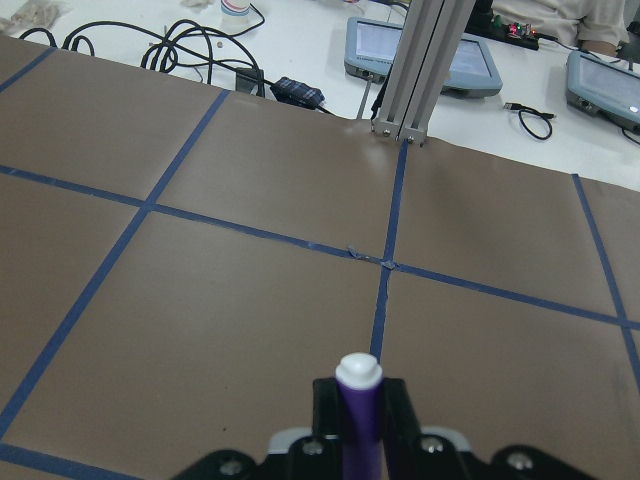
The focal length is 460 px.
camera depth of the point at (x=230, y=315) = 39.5 cm
the point at (x=459, y=36) z distance from camera = 49.6 cm
the point at (x=583, y=329) depth beyond the point at (x=2, y=404) = 12.7 cm
